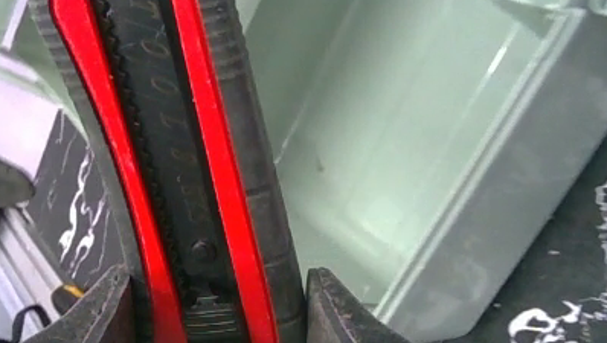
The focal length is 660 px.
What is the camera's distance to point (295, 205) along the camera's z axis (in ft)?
1.446

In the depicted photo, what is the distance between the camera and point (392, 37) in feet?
1.360

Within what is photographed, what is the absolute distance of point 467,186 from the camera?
24.5 cm

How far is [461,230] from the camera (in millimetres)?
258

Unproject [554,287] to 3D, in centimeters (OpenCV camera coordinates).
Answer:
(11.9, 5.6, 32.8)

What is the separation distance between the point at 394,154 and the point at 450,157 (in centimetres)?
3.7

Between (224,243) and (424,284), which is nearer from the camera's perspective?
(224,243)

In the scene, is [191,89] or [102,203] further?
[102,203]

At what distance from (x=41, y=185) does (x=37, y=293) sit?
0.123m

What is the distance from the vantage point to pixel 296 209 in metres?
0.437

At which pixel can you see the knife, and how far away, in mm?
[171,113], 112 mm

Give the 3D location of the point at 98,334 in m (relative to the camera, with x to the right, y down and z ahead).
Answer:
(-0.031, 0.025, 0.097)

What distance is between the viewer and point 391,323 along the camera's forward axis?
26.1 centimetres

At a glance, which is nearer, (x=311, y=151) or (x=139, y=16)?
(x=139, y=16)

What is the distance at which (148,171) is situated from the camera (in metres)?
0.116

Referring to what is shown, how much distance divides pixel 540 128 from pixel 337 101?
0.635ft

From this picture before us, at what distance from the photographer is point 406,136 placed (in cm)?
39.5

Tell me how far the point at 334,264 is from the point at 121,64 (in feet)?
0.952
